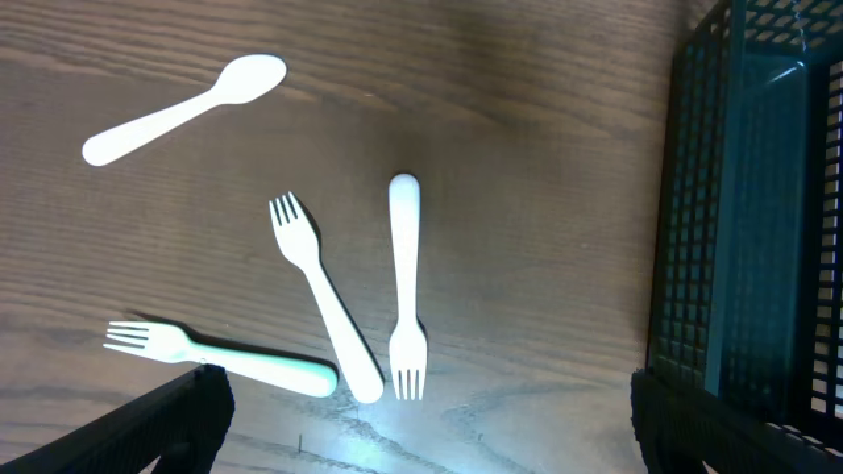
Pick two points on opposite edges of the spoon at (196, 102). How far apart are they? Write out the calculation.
Actual span ≈ 16.2 cm
Edge pixels: (85, 159), (281, 60)
Apparent span = √((281 − 85)² + (159 − 60)²) = 220 px
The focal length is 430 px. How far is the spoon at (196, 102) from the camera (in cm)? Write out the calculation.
Distance from the camera = focal length × actual span / apparent span = 430 × 16.2 / 220 = 31.7 cm
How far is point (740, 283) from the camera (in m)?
0.306
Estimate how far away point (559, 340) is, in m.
0.306
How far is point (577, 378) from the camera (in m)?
0.304
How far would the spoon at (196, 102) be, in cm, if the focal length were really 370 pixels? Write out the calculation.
Distance from the camera = focal length × actual span / apparent span = 370 × 16.2 / 220 = 27.2 cm
